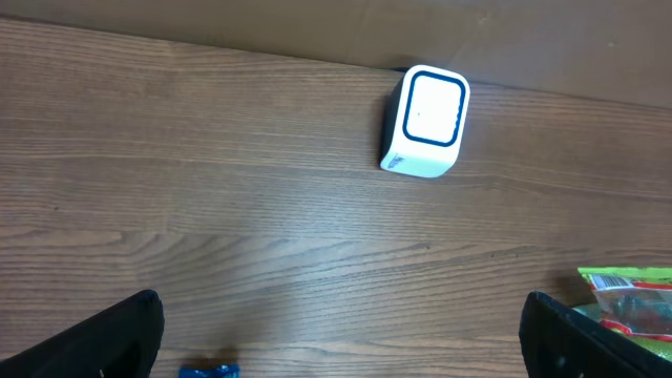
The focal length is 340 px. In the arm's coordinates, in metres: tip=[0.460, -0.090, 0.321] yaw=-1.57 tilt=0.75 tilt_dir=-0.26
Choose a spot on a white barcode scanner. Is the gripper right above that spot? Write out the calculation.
White barcode scanner: at (427, 103)
Where the gripper would land: (271, 289)
Offset right in the picture ~ 0.170 m
Offset up in the picture ~ 0.219 m
Picture right, in the arm's axes = (cos(yaw), sin(yaw)) = (cos(-1.57), sin(-1.57)) = (0.001, -1.000)
Picture up, in the arm's axes = (-sin(yaw), cos(yaw)) = (1.000, 0.001)
Move = offset right * picture right + offset up * picture up = 0.170 * (0.001, -1.000) + 0.219 * (1.000, 0.001) = (0.219, -0.170) m
Goal = tip + move = (0.460, -0.090) + (0.219, -0.170) = (0.679, -0.260) m
Length of the move = sqrt(0.219**2 + (-0.170)**2) = 0.277 m
Lined up (within 0.02 m)? 0.277 >= 0.02, so no
